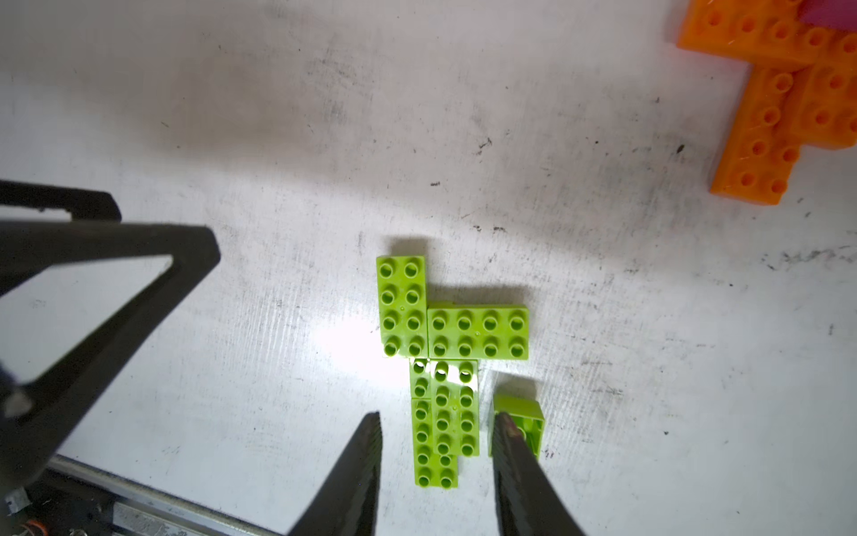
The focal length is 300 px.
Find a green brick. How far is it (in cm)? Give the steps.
Location: (400, 272)
Edge pixels: (400, 257), (404, 356)
Size in the image = sqrt((404 - 400)^2 + (356 - 257)^2) = 99 px
Physical size: about 6.2 cm
Distance from the camera = focal length * physical size / size in the image = 300 * 6.2 / 99 = 18.8 cm
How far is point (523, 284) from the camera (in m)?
0.206
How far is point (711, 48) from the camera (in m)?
0.163
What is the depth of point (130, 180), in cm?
22.6
